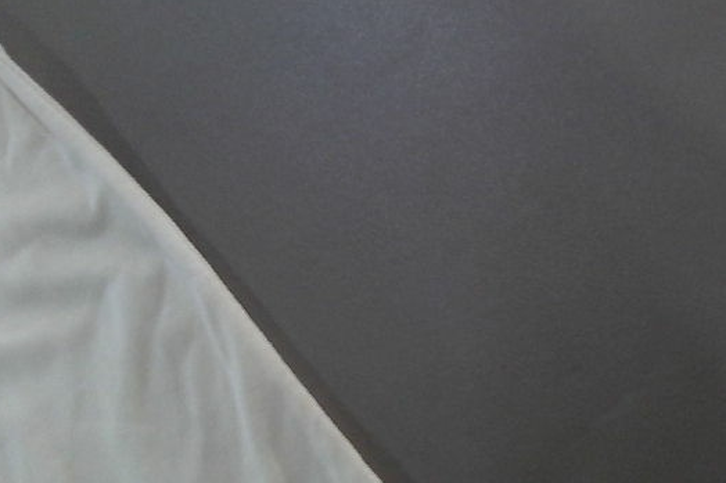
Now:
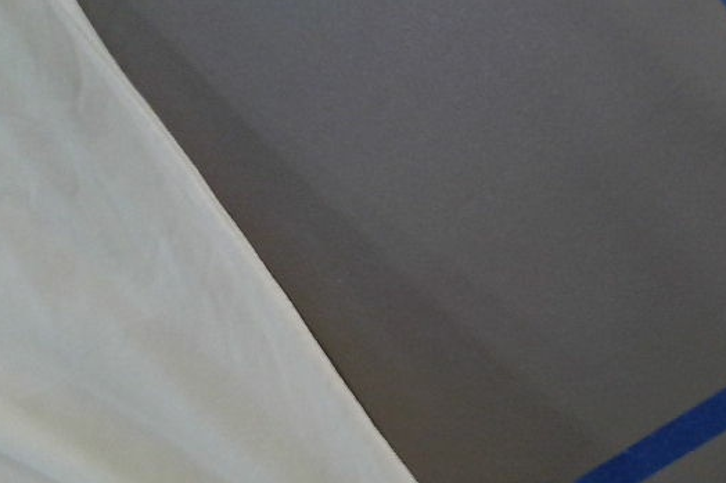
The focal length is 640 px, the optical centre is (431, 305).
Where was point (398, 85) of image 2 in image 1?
[476, 230]
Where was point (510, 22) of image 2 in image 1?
[610, 156]
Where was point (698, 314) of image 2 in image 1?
out of view
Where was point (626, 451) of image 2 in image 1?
out of view
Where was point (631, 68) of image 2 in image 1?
out of view
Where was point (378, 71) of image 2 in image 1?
[451, 214]
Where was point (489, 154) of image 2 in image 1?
[594, 313]
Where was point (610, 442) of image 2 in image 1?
out of view
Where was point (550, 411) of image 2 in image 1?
out of view
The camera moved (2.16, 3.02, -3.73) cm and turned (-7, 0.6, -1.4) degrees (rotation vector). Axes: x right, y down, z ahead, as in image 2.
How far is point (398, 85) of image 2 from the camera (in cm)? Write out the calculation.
In image 1: (476, 230)
Lens distortion: small
With the camera's turn undone = (476, 230) rotated by (7, -0.6, 1.4) degrees = (473, 150)
Parallax in x = 473 - 398 = 75 px
Pixels from centre = 473 - 431 = 42 px
Depth = (focal length * move right - pixels from centre * move ahead) / parallax = (640 * 2.16 - 42 * (-3.73)) / 75 = (1382.4 - (-156.66)) / 75 = 1539.06 / 75 = 20.5 cm
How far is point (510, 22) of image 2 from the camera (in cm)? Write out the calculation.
In image 1: (610, 156)
Lens distortion: small
With the camera's turn undone = (610, 156) rotated by (7, -0.6, 1.4) degrees = (614, 76)
Parallax in x = 614 - 510 = 104 px
Pixels from centre = 614 - 431 = 183 px
Depth = (focal length * move right - pixels from centre * move ahead) / parallax = (640 * 2.16 - 183 * (-3.73)) / 104 = (1382.4 - (-682.59)) / 104 = 2064.99 / 104 = 19.9 cm
